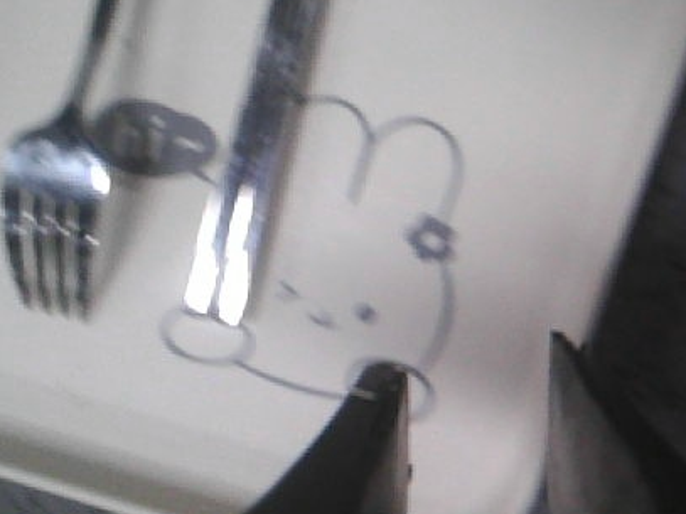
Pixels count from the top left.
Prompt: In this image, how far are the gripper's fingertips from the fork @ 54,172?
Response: about 134 millimeters

